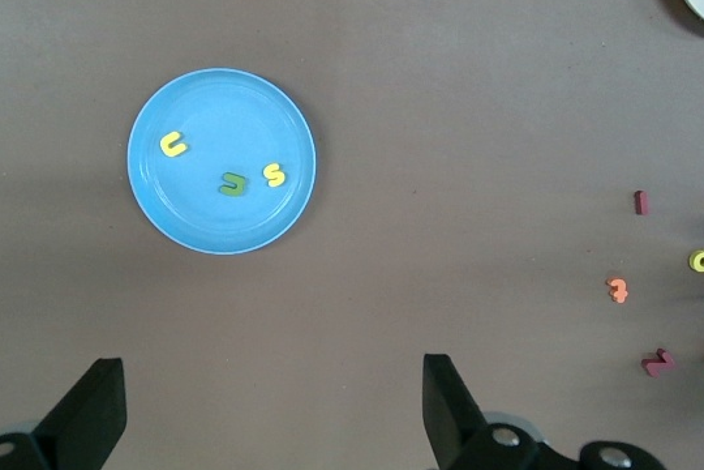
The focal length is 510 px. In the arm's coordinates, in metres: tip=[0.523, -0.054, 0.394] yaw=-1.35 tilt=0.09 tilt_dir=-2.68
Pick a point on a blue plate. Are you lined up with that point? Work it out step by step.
Blue plate: pixel (198, 210)
Where the gripper would land: (291, 169)
Gap right in the image ≈ -0.103 m
Gap up in the image ≈ -0.044 m
Image right, in the arm's axes = (cos(yaw), sin(yaw)) = (cos(-1.35), sin(-1.35)) = (0.219, -0.976)
Image up, in the arm's axes = (-sin(yaw), cos(yaw)) = (0.976, 0.219)
Move = gap right × image right + gap up × image up = -0.103 × (0.219, -0.976) + (-0.044) × (0.976, 0.219) = (-0.066, 0.091) m
New position = tip + move = (0.523, -0.054) + (-0.066, 0.091) = (0.457, 0.037) m
Distance to move = √((-0.066)² + 0.091²) = 0.112 m
Lined up (within 0.02 m)? 0.112 ≥ 0.02, so no
